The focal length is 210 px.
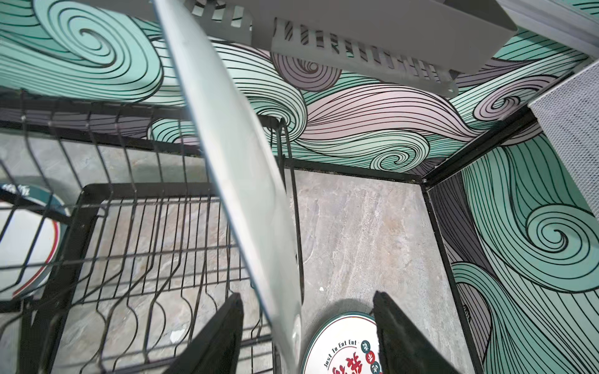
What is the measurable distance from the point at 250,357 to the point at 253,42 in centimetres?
40.0

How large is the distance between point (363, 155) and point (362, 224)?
0.171m

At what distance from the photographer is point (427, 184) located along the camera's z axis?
63.9cm

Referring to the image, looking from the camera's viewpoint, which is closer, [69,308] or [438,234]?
[69,308]

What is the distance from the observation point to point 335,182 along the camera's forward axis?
0.539 metres

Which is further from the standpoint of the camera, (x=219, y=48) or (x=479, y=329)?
(x=479, y=329)

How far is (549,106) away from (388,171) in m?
0.333

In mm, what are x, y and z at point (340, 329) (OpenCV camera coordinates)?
(67, 252, 393)

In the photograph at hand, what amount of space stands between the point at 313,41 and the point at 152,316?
414 mm

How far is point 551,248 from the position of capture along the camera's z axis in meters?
0.383

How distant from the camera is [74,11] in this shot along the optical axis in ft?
0.892

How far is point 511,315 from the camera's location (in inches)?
16.83

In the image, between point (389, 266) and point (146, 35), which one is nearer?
point (146, 35)

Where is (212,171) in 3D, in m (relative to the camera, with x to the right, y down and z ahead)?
(-0.030, -0.004, 0.069)

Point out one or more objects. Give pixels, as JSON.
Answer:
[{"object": "plate", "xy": [233, 181]}]

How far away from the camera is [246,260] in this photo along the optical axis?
7.3cm

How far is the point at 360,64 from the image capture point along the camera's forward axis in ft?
0.601

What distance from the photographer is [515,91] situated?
1.328 feet
